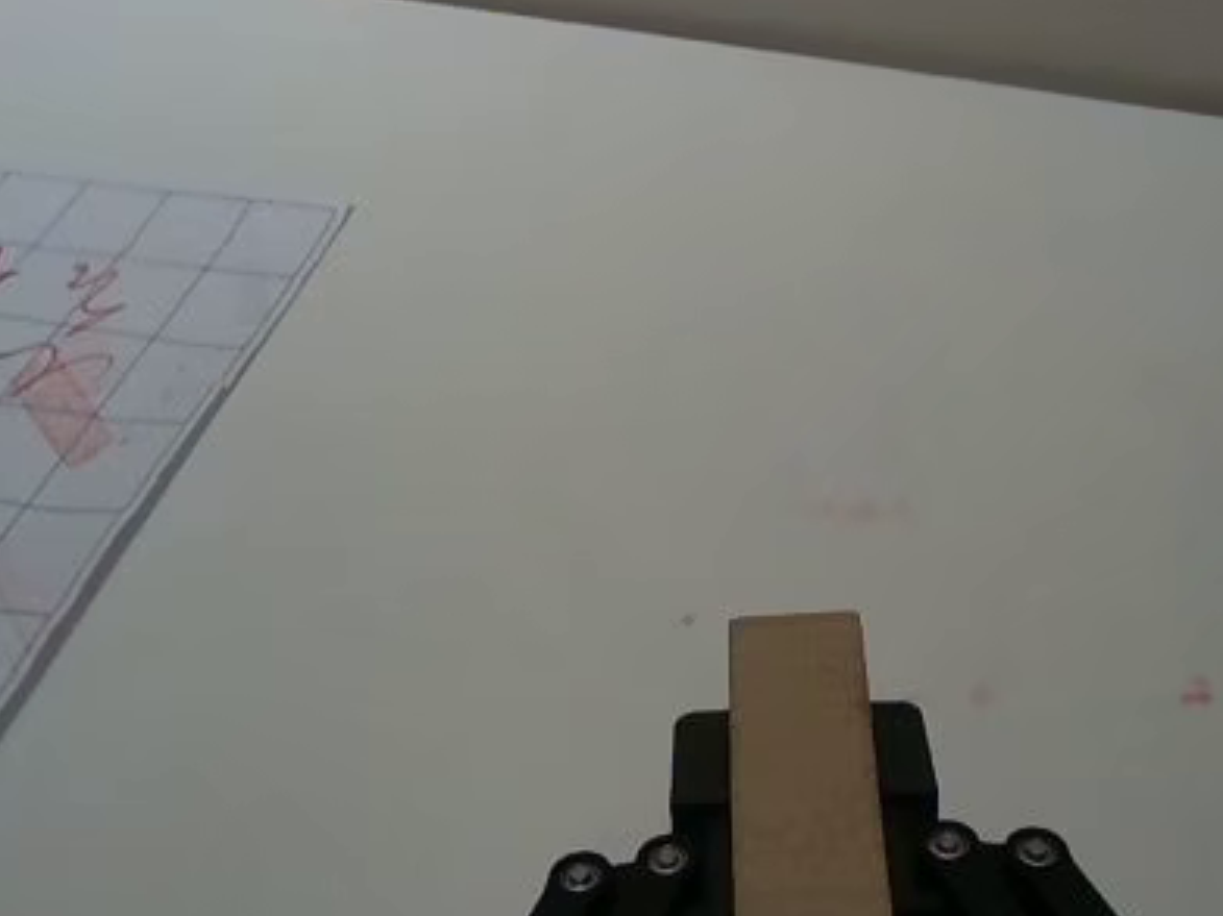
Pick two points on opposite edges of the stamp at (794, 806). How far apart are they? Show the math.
Actual size ≈ 1.8 cm
Edge pixels: (730, 810), (883, 802)
Size in the image = √((883 - 730)² + (810 - 802)²) = 153 px
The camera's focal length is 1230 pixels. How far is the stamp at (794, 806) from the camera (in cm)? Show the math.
Depth = focal length · actual size / size in the image = 1230 · 1.8 / 153 = 14.5 cm
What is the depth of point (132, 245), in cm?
35.3
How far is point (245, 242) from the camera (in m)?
0.355
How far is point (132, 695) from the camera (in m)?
0.262
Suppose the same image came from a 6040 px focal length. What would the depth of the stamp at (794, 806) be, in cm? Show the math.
Depth = focal length · actual size / size in the image = 6040 · 1.8 / 153 = 71.1 cm
